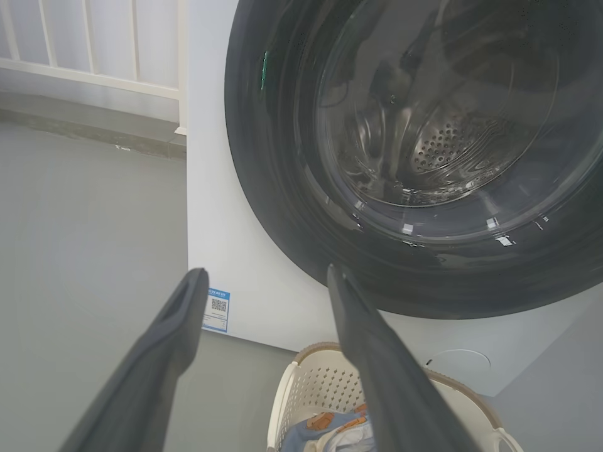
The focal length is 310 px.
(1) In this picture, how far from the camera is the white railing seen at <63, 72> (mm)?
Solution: 1122
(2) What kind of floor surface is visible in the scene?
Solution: It is a plain, smooth grey floor.
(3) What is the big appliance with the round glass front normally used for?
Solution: It is normally used for washing laundry.
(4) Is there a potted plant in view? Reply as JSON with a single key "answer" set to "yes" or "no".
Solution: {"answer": "no"}
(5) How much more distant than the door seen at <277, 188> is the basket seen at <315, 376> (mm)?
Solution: 109
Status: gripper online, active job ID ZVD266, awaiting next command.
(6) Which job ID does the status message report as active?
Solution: ZVD266
